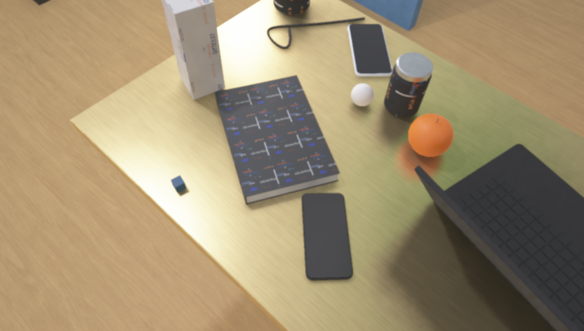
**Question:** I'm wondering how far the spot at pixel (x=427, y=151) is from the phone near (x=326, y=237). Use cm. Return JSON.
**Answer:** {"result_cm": 23.4}

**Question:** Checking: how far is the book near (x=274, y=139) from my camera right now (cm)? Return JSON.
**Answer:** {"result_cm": 78.4}

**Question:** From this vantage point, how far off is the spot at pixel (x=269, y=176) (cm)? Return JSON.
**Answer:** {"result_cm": 74.1}

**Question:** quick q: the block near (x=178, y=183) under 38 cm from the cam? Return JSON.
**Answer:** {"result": false}

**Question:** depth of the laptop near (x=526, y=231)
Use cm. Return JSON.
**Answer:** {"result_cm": 71.0}

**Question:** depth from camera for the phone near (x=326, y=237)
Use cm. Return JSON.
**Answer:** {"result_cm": 70.0}

